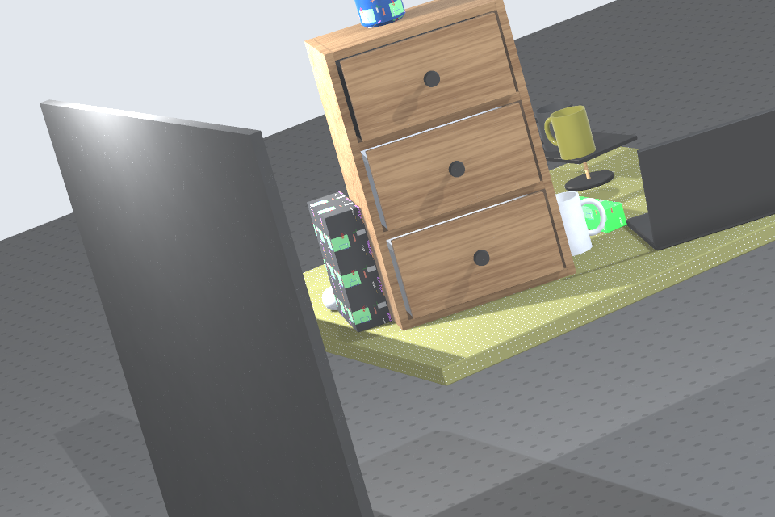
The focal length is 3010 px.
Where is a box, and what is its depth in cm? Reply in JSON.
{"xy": [349, 261], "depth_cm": 510.0}
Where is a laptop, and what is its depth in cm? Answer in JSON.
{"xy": [707, 181], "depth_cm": 505.3}
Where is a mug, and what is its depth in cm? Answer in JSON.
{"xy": [571, 132], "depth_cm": 554.6}
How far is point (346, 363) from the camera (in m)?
7.31
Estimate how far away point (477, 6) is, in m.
4.98
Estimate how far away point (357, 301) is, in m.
5.12
